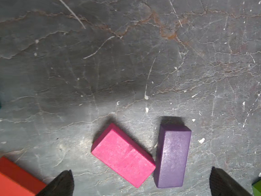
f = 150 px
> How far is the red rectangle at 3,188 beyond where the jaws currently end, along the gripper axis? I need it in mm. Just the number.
16
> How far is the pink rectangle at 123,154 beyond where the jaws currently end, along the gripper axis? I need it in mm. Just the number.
41
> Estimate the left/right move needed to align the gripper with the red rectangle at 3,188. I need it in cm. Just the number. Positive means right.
-11.4
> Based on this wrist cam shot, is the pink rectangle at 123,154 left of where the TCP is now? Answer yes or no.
Yes
